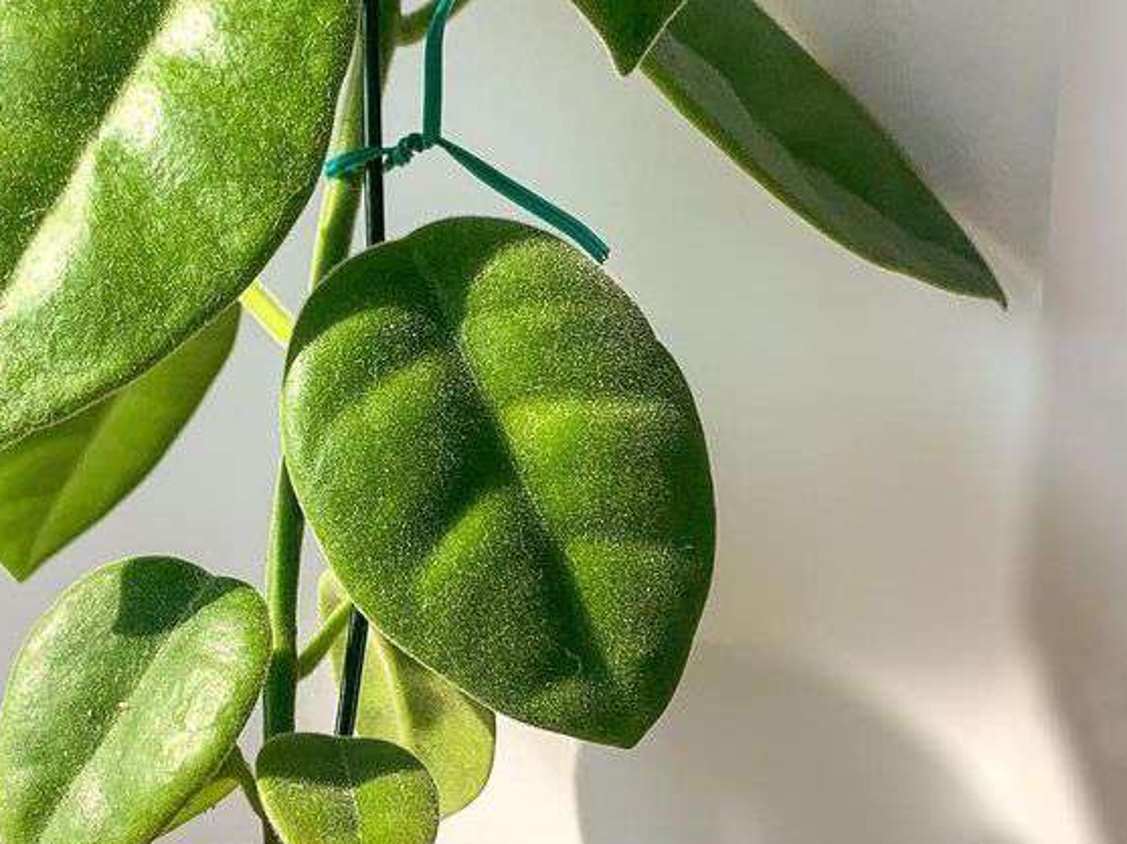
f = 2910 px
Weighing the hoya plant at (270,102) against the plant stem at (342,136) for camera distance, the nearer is the hoya plant.
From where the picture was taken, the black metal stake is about 279 millimetres away.
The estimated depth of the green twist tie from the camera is 287 millimetres.
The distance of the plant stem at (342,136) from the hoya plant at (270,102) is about 41 millimetres.
